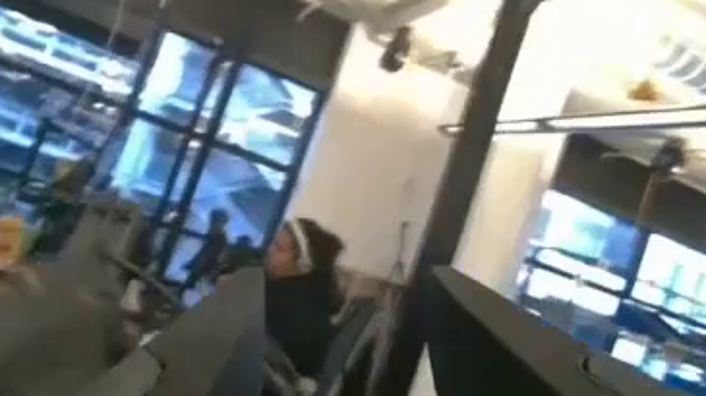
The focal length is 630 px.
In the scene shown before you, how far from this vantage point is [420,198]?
5.042 metres

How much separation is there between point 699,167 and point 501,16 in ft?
16.432

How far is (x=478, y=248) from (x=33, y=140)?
3252 mm

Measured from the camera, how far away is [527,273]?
5062 millimetres

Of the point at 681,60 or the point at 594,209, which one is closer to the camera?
the point at 681,60

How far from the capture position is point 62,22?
4047 mm

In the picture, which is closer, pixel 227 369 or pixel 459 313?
pixel 227 369

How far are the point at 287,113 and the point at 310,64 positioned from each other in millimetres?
421

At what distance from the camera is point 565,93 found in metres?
3.843

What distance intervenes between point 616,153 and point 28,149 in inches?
174.26

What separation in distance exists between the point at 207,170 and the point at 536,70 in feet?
7.710

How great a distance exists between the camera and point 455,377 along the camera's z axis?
3.64 inches

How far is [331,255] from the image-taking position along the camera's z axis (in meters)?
2.306

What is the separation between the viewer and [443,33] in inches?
184.32

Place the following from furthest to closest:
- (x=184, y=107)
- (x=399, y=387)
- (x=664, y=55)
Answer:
(x=184, y=107)
(x=664, y=55)
(x=399, y=387)

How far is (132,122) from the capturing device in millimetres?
4305

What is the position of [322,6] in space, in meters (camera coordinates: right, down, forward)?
(-0.249, -1.500, 4.877)

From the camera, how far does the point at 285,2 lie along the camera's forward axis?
475.1cm

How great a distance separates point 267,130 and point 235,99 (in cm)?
33.8

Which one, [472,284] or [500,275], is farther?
[500,275]

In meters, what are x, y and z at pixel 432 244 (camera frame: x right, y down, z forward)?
(0.091, 0.054, 0.745)

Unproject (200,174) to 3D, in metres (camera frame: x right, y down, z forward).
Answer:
(-1.127, -0.171, 4.530)

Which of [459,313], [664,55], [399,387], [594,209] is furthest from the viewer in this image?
[594,209]
